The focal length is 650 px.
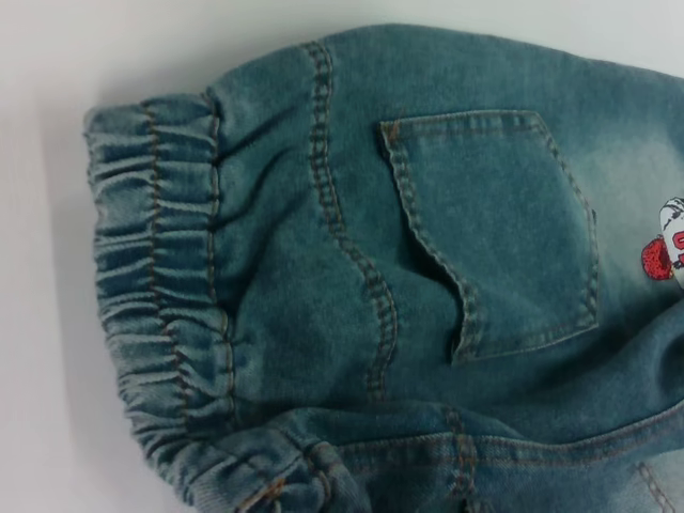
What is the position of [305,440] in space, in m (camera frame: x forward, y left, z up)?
(0.209, 0.009, -0.058)

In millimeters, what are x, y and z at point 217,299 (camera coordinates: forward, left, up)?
(212, 38, -13)

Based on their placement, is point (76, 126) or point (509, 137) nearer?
point (76, 126)

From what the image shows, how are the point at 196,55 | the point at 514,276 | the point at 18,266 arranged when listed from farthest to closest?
1. the point at 514,276
2. the point at 196,55
3. the point at 18,266

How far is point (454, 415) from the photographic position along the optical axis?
245 mm

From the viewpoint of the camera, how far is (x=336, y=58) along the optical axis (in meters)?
0.253

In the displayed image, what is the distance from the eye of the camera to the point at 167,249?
0.676ft

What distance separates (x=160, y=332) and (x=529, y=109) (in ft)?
0.750

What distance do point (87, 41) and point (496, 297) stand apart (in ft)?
0.612

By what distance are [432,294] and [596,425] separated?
95 millimetres

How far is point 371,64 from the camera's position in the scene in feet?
0.876

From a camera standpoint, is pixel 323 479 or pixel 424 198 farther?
pixel 424 198

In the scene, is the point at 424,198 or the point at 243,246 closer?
the point at 243,246

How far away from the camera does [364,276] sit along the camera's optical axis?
0.774 ft

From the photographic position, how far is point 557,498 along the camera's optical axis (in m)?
0.276

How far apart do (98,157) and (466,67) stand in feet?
0.594

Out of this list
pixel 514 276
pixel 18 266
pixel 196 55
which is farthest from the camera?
pixel 514 276

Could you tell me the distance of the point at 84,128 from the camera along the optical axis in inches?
7.98

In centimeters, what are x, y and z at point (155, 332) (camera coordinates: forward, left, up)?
(20.2, 5.5, -2.3)

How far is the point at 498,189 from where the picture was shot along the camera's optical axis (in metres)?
0.314

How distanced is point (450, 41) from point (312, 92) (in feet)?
0.296

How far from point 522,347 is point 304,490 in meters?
0.136

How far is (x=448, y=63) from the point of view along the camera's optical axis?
29.9 cm
